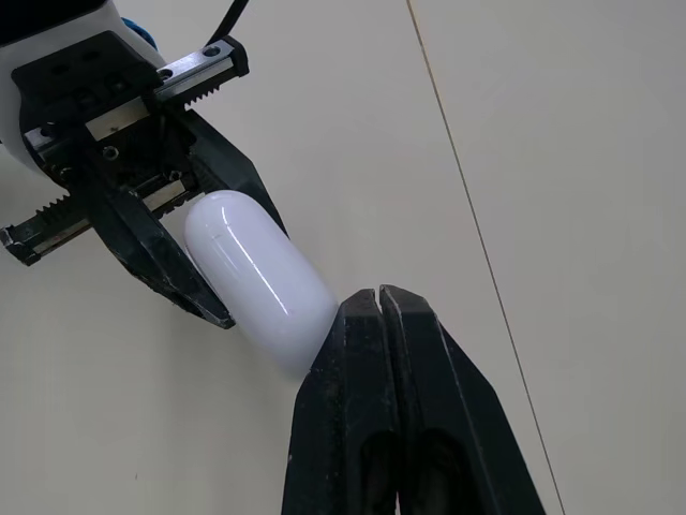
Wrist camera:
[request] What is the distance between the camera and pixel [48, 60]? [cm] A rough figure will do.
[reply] about 13 centimeters
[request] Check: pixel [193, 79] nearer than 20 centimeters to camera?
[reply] yes
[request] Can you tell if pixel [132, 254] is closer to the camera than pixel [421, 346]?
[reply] no
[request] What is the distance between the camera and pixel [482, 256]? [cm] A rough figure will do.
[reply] about 29 centimeters
